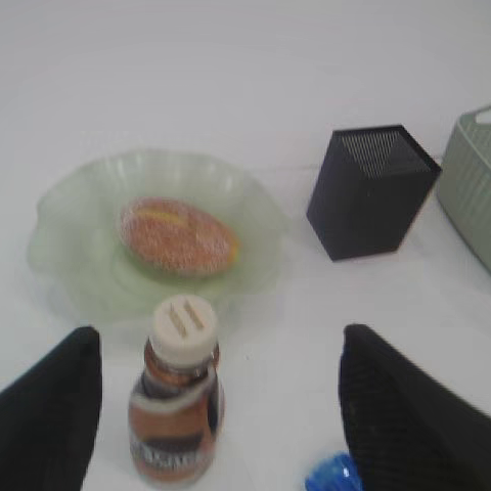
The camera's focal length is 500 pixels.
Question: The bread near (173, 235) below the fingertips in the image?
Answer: No.

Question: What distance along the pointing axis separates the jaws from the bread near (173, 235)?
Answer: 287mm.

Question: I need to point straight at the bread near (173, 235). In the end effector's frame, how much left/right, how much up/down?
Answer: 36mm left; 83mm down.

